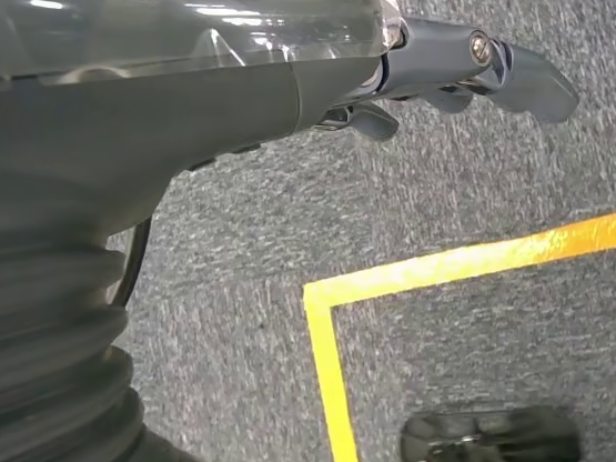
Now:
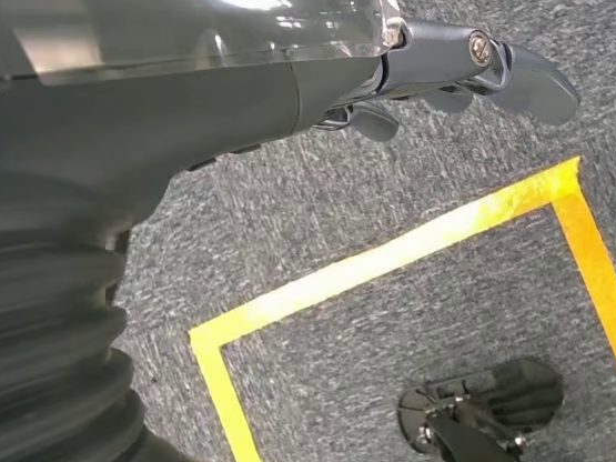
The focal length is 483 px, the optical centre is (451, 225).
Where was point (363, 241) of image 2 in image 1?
[501, 230]
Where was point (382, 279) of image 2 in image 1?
[514, 272]
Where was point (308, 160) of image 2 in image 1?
[457, 135]
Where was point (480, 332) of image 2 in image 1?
[610, 350]
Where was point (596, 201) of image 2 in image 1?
out of view
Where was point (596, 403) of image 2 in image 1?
out of view
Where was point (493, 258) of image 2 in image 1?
out of view
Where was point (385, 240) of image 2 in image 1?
[525, 233]
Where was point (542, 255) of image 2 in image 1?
out of view
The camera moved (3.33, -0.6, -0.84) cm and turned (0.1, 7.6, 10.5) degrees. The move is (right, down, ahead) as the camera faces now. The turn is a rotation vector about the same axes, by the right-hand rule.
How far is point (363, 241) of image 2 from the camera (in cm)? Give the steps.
Match in image 1: (501, 230)
Lens distortion: small
With the camera's turn undone = (501, 230) rotated by (-0.1, -7.6, -10.5) degrees = (437, 228)
Shift in x = 437 - 363 = 74 px
Pixels from centre = 437 - 451 = -14 px
Depth = (focal length * move right - pixels from centre * move ahead) / shift = (483 * 3.33 - (-14) * (-0.84)) / 74 = (1608.39 - 11.76) / 74 = 1596.63 / 74 = 21.6 cm
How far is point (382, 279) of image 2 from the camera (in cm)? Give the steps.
Match in image 1: (514, 272)
Lens distortion: small
With the camera's turn undone = (514, 272) rotated by (-0.1, -7.6, -10.5) degrees = (457, 266)
Shift in x = 457 - 382 = 75 px
Pixels from centre = 457 - 451 = 6 px
Depth = (focal length * move right - pixels from centre * move ahead) / shift = (483 * 3.33 - 6 * (-0.84)) / 75 = (1608.39 - (-5.04)) / 75 = 1613.43 / 75 = 21.5 cm
